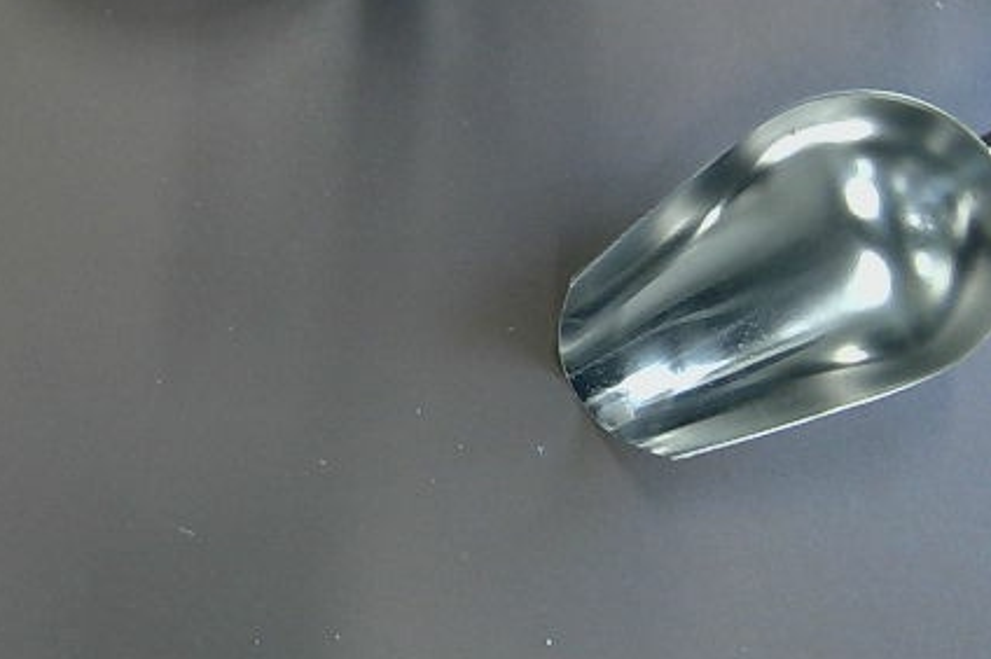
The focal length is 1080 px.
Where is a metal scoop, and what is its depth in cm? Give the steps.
Pixel: (835, 260)
Endpoints: (798, 106), (890, 391)
Apparent size = √((890 - 798)² + (391 - 106)²) = 299 px
True size ≈ 9.8 cm
Distance = focal length · true size / apparent size = 1080 · 9.8 / 299 = 35.4 cm
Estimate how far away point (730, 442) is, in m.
0.360
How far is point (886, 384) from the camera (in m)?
0.349
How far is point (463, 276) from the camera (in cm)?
38.6
